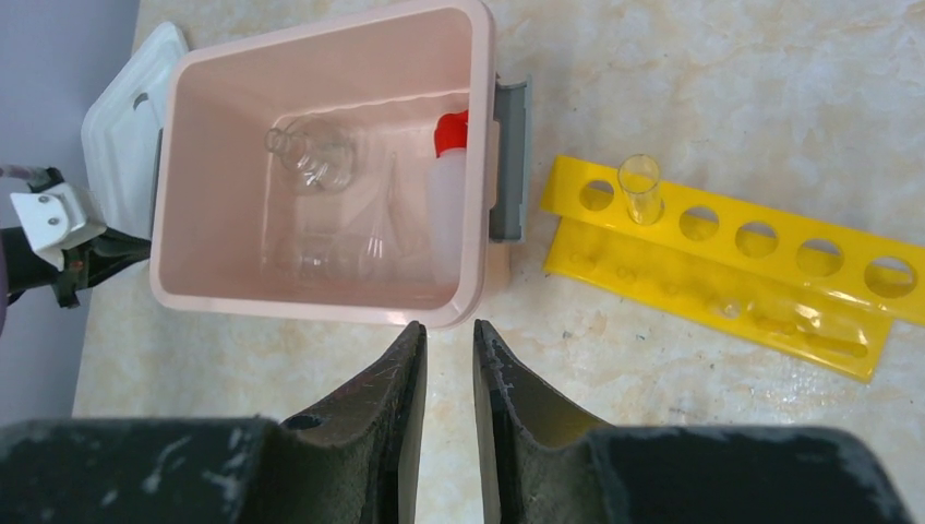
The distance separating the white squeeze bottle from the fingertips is 264 mm.
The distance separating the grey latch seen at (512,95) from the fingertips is 193 mm.
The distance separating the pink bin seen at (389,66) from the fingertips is 293 mm.
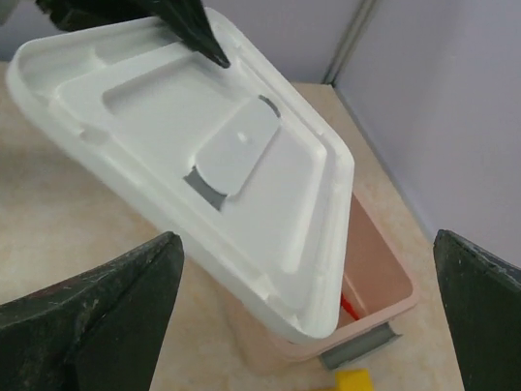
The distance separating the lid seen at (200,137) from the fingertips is 167 mm.
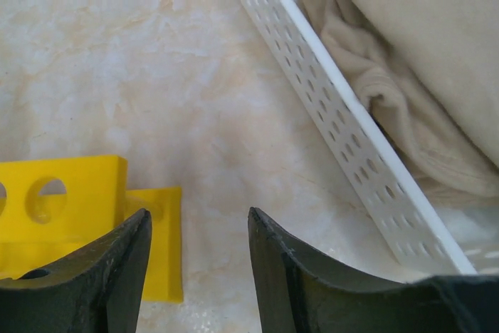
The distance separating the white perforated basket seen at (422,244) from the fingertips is 103 mm.
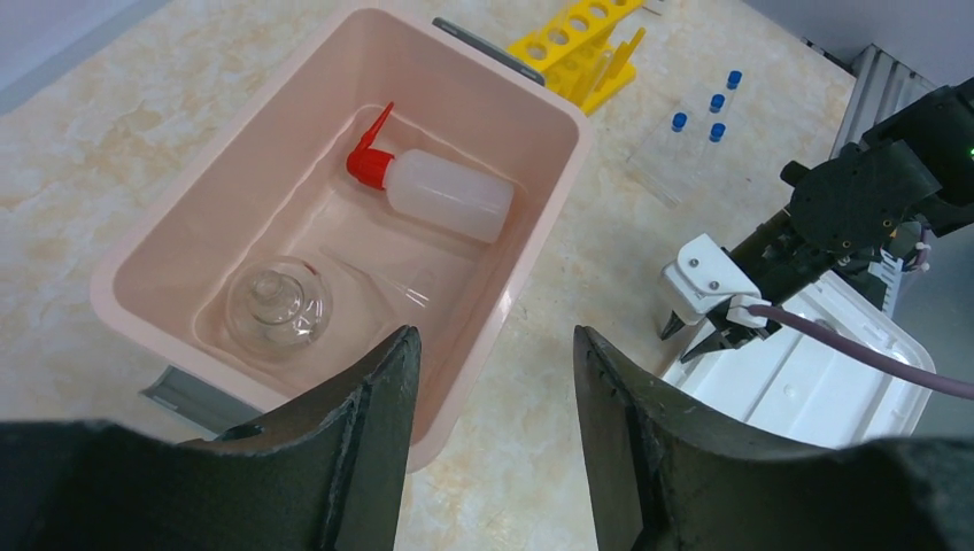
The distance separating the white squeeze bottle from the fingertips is 301 mm.
